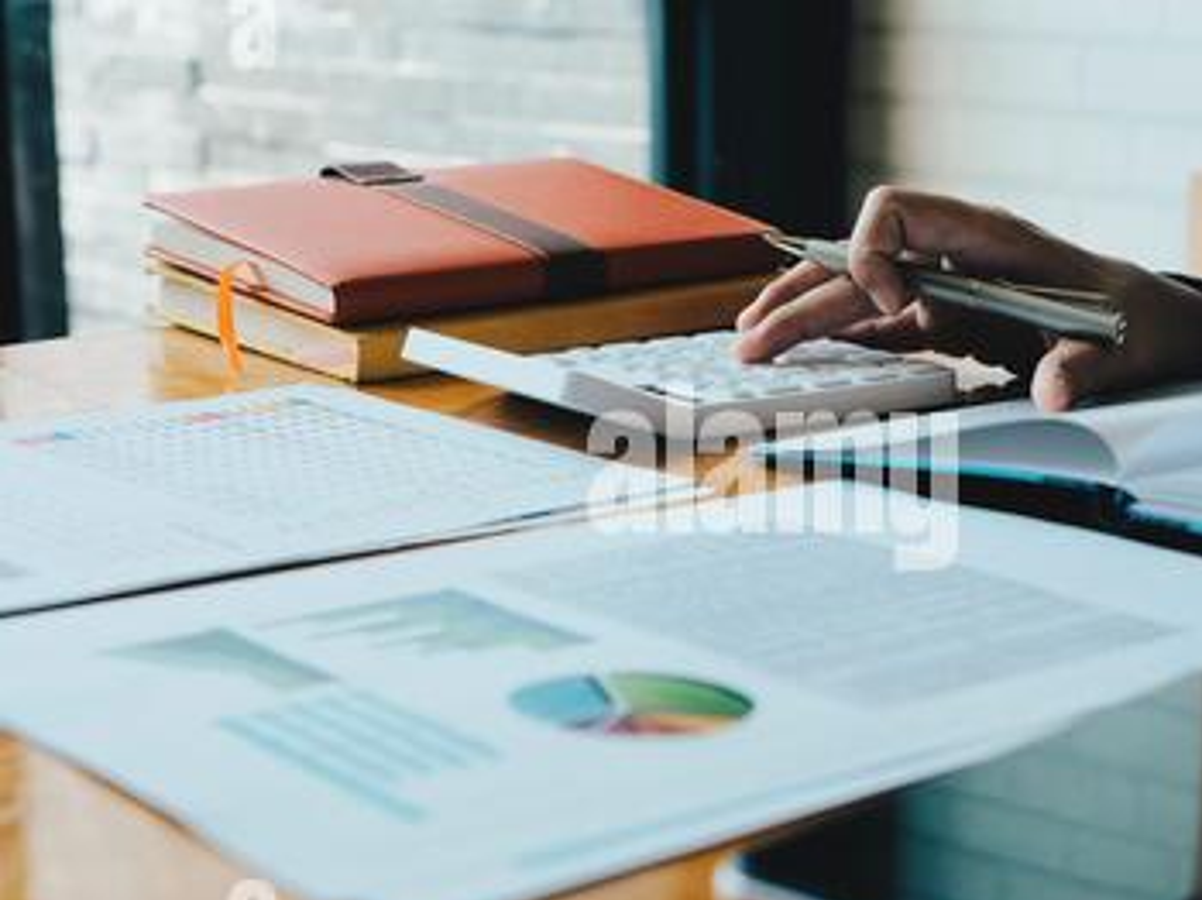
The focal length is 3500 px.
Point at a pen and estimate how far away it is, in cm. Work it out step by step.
Position in the image: (987, 293)
Endpoints: (767, 238), (1124, 328)
Size in pixels = √((1124 − 767)² + (328 − 238)²) = 368 px
Real size ≈ 11.9 cm
Distance = focal length × real size ÷ size in pixels = 3500 × 11.9 ÷ 368 = 113.2 cm
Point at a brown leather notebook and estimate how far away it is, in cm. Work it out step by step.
Position in the image: (451, 235)
Endpoints: (156, 242), (767, 228)
Size in pixels = √((767 − 156)² + (242 − 228)²) = 611 px
Real size ≈ 22.6 cm
Distance = focal length × real size ÷ size in pixels = 3500 × 22.6 ÷ 611 = 129.5 cm
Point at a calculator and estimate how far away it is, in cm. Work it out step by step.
Position in the image: (702, 379)
Endpoints: (406, 358), (956, 393)
Size in pixels = √((956 − 406)² + (393 − 358)²) = 551 px
Real size ≈ 18.0 cm
Distance = focal length × real size ÷ size in pixels = 3500 × 18.0 ÷ 551 = 114.3 cm
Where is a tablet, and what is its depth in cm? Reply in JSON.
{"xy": [1124, 833], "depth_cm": 76.9}
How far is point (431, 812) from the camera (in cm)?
79.1
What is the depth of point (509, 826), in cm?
78.6
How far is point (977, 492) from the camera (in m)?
1.029
